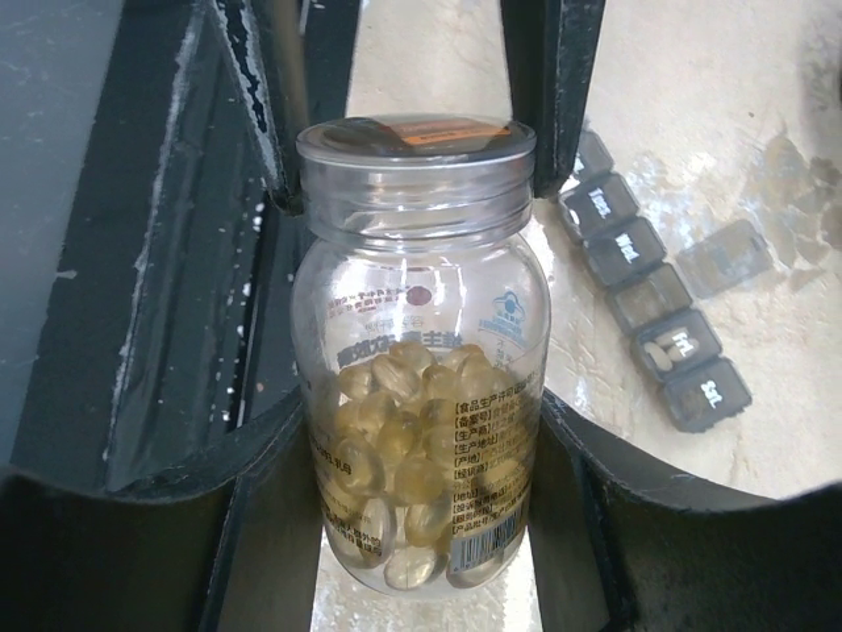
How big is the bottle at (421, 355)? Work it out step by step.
Physical span ≈ 9.8 cm
Edge pixels: (421, 116), (421, 597)
Apparent span = 597 − 116 = 481 px
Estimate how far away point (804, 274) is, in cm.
29.5
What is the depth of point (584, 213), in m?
0.28
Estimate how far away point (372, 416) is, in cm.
9.2
